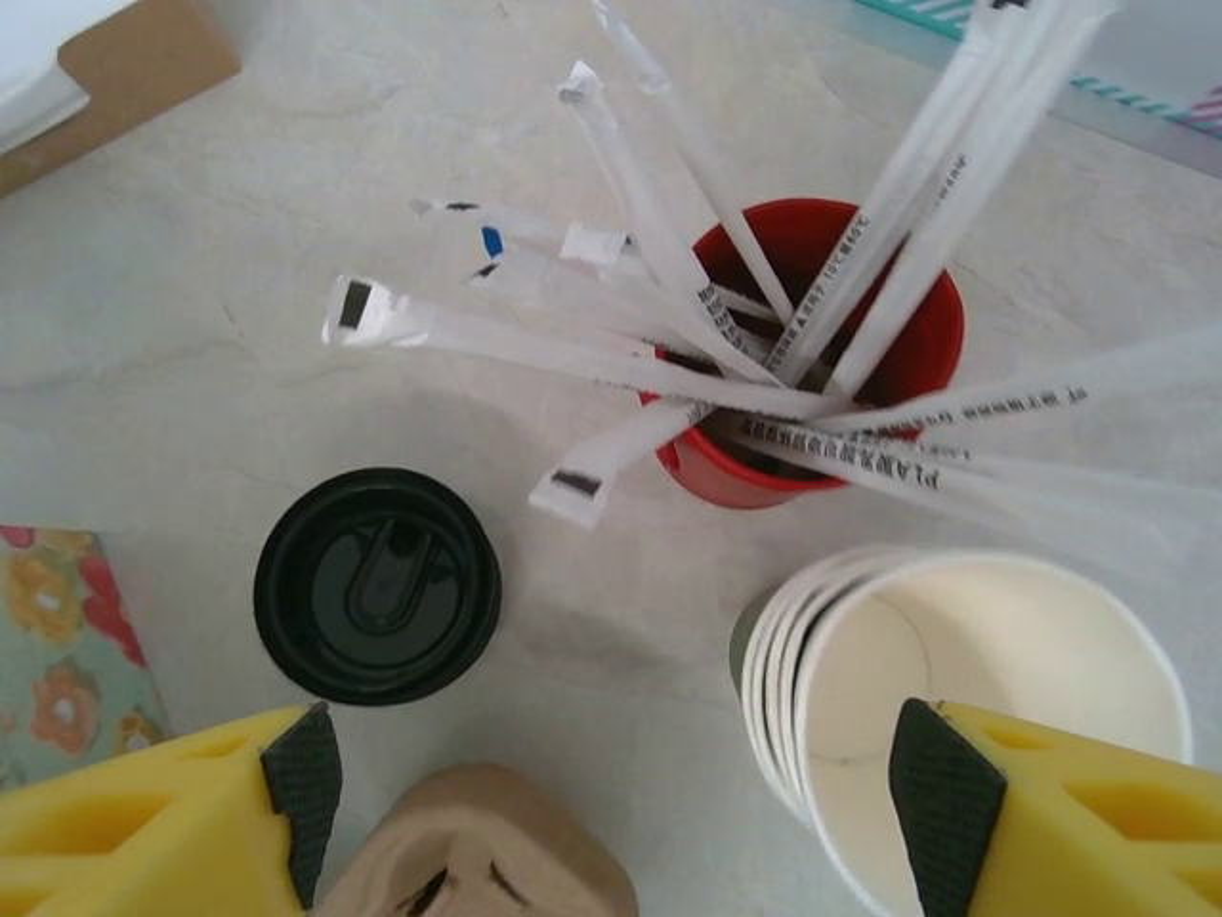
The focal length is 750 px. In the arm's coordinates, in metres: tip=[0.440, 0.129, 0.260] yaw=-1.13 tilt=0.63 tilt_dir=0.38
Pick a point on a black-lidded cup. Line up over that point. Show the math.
Black-lidded cup: pixel (379, 587)
Going straight down, the gripper lands at: (589, 632)
Offset right in the picture: about -0.083 m
Offset up in the picture: about 0.020 m
Picture right, in the arm's axes = (cos(yaw), sin(yaw)) = (cos(-1.13), sin(-1.13)) = (0.427, -0.904)
Picture up, in the arm's axes = (-sin(yaw), cos(yaw)) = (0.904, 0.427)
Move = offset right * picture right + offset up * picture up = -0.083 * (0.427, -0.904) + 0.020 * (0.904, 0.427) = (-0.017, 0.084) m
Goal = tip + move = (0.440, 0.129) + (-0.017, 0.084) = (0.423, 0.213) m
Length of the move = sqrt((-0.017)^2 + 0.084^2) = 0.086 m
Lined up already (within 0.02 m)? 0.086 >= 0.02, so no
